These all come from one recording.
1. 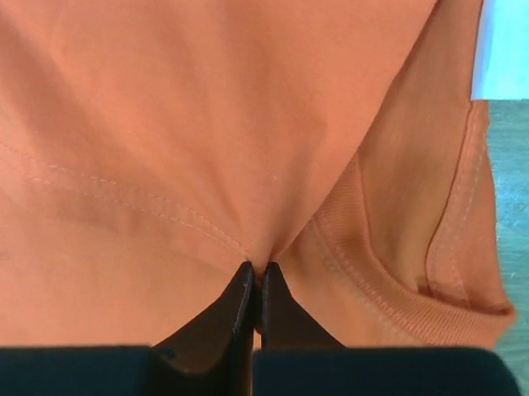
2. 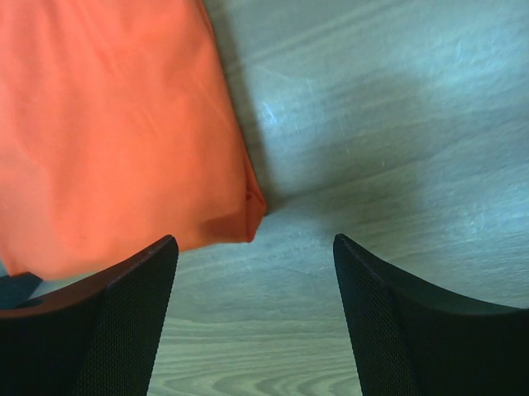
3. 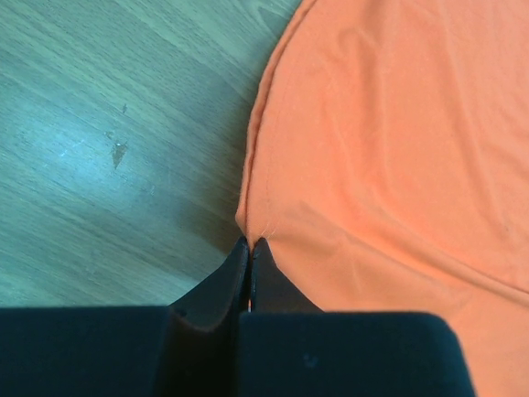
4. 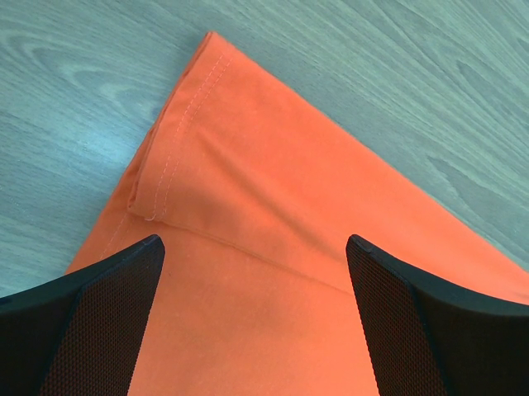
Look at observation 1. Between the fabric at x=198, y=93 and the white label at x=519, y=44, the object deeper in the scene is the fabric.
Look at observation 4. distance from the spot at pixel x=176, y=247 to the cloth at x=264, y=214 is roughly 6 centimetres
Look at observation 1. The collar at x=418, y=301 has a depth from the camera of 15 centimetres.
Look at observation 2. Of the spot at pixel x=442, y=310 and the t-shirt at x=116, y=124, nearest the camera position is the spot at pixel x=442, y=310.
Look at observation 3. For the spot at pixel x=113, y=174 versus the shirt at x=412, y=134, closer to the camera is the spot at pixel x=113, y=174.
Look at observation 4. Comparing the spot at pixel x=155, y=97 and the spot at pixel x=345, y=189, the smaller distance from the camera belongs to the spot at pixel x=155, y=97.
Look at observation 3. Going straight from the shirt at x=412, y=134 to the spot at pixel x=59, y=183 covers 25 centimetres.
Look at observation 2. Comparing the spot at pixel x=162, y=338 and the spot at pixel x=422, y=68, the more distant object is the spot at pixel x=162, y=338.
